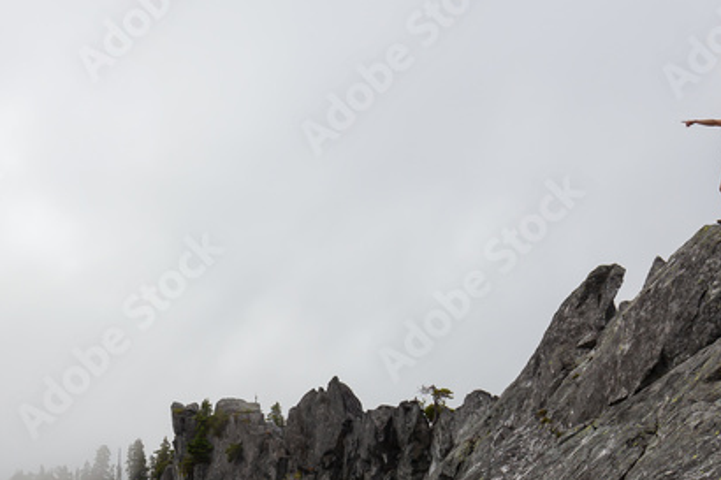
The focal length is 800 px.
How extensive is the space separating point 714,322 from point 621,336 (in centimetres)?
328

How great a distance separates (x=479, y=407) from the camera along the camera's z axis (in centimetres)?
3878

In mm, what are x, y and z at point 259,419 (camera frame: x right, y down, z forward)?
(-9282, 16698, 71008)

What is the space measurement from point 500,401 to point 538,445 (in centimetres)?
562

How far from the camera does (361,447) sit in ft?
173

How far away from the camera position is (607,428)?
2353 cm

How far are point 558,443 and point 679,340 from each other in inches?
189

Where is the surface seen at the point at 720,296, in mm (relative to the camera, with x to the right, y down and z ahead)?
(10674, 1906, 25139)

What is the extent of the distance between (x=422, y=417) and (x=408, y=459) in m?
3.02

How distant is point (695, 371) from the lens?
22.9m

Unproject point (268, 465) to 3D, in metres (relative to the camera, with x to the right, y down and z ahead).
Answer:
(-7.84, 19.33, 65.46)

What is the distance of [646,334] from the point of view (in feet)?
86.4

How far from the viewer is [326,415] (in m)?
57.4

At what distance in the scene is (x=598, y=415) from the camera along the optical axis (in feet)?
83.2

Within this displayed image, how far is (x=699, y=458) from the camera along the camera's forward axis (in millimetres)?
18567

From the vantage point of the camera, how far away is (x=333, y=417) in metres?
57.1

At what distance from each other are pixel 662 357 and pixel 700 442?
6303mm
